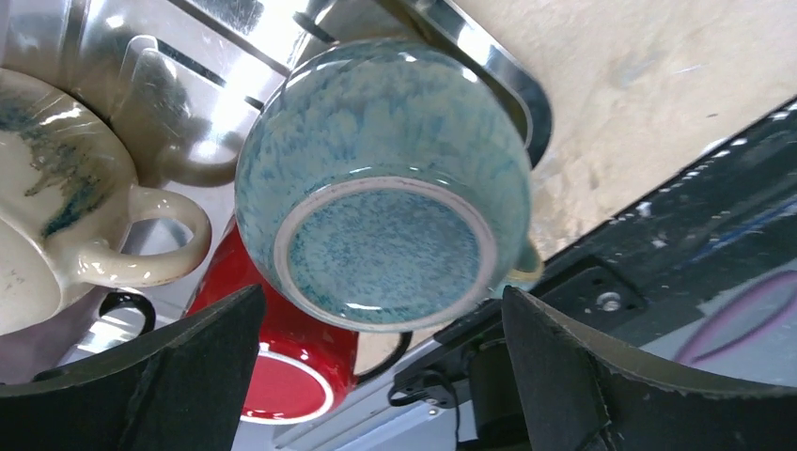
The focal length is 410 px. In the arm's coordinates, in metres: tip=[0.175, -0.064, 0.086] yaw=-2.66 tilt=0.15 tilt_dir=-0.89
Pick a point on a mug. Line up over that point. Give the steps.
Mug: at (382, 159)
Going straight down, the gripper lands at: (383, 295)
Gap right in the image ≈ 0.002 m
Gap up in the image ≈ 0.059 m
Image right, in the arm's axes = (cos(yaw), sin(yaw)) = (cos(-2.66), sin(-2.66)) = (-0.886, -0.463)
Image up, in the arm's axes = (-sin(yaw), cos(yaw)) = (0.463, -0.886)
Move = gap right × image right + gap up × image up = 0.002 × (-0.886, -0.463) + 0.059 × (0.463, -0.886) = (0.026, -0.053) m
Goal = tip + move = (0.175, -0.064) + (0.026, -0.053) = (0.201, -0.117) m
Length of the move = √(0.026² + (-0.053)²) = 0.059 m
Lined up before the move (within 0.02 m)? 0.059 ≥ 0.02, so no
